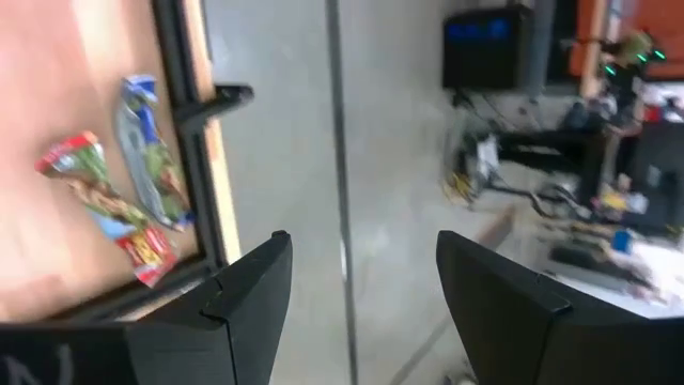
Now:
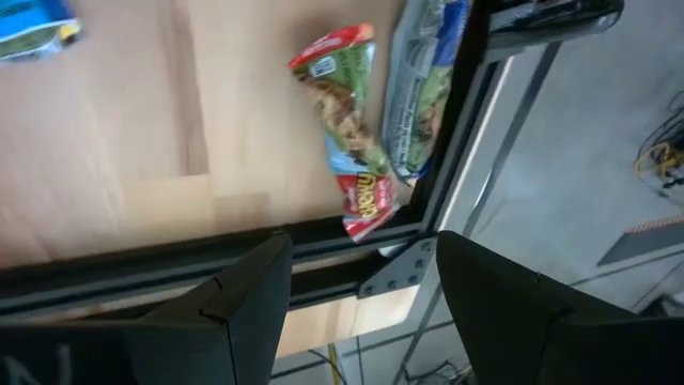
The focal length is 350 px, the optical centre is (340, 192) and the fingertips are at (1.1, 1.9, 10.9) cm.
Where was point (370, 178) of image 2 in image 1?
[139, 232]
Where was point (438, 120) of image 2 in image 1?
[179, 180]
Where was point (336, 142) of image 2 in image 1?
[97, 212]
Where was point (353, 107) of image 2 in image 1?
[97, 183]
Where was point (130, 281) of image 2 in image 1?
out of view
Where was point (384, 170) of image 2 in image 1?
[146, 222]
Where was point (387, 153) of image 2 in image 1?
[148, 211]
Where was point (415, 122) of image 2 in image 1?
[155, 183]
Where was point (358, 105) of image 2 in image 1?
[101, 181]
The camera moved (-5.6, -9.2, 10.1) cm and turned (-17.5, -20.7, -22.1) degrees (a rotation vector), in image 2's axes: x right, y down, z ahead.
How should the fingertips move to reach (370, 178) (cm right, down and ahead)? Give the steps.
Match in image 1: (139, 232)
Lens distortion: small
Corrected for the turn = (139, 232) rotated by (17.5, 20.7, 22.1) degrees = (297, 78)
Disparity in y = 78 - 178 = -100 px
Pixels from centre = 78 - 192 = -114 px
Depth = (focal length · move down - pixels from centre · move ahead) / disparity = (350 · (-9.2) - (-114) · 10.1) / (-100) = (-3220 - (-1151.4)) / (-100) = -2068.6 / (-100) = 20.7 cm
Right of the camera = (x - centre x) · depth / focal length = (370 - 340) · 20.7 / 350 = 1.8 cm
Down from the camera = (y - centre y) · depth / focal length = (178 - 192) · 20.7 / 350 = -0.8 cm
Offset = (right, down, depth) - fingertips = (1.8, -0.8, 20.7) - (1.1, 1.9, 10.9) = (0.7, -2.7, 9.8) cm
Between the fingers? no
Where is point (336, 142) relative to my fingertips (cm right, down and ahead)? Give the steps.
Match in image 1: (97, 212)
Lens distortion: small
Corrected for the turn = (97, 212) rotated by (17.5, 20.7, 22.1) degrees = (270, 47)
Disparity in y = 47 - 142 = -95 px
Pixels from centre = 47 - 192 = -145 px
Depth = (focal length · move down - pixels from centre · move ahead) / disparity = (350 · (-9.2) - (-145) · 10.1) / (-95) = (-3220 - (-1464.5)) / (-95) = -1755.5 / (-95) = 18.5 cm
Right of the camera = (x - centre x) · depth / focal length = (336 - 340) · 18.5 / 350 = -0.2 cm
Down from the camera = (y - centre y) · depth / focal length = (142 - 192) · 18.5 / 350 = -2.6 cm
Offset = (right, down, depth) - fingertips = (-0.2, -2.6, 18.5) - (1.1, 1.9, 10.9) = (-1.3, -4.5, 7.6) cm
Between the fingers? no
